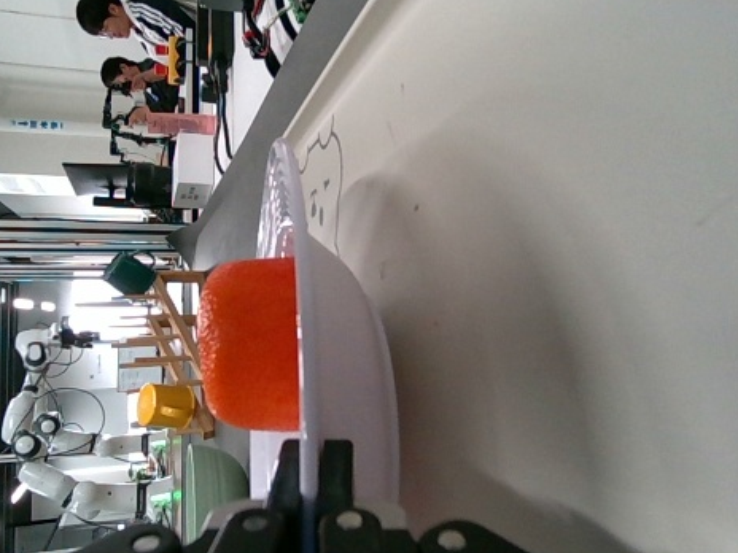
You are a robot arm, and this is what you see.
The depth of the spot at column 275, row 425 is 21.1 cm.
The depth of the spot at column 614, row 204 is 12.7 cm.
The depth of the spot at column 710, row 148 is 10.6 cm.
The depth of the spot at column 474, row 344 is 18.0 cm.
The depth of the spot at column 730, row 544 is 10.1 cm.
The depth of the spot at column 517, row 483 is 15.8 cm.
From where the picture was taken, the spot at column 659, row 46 is about 11.6 cm away.
The distance of the spot at column 710, row 148 from the spot at column 517, row 483 is about 9.3 cm.
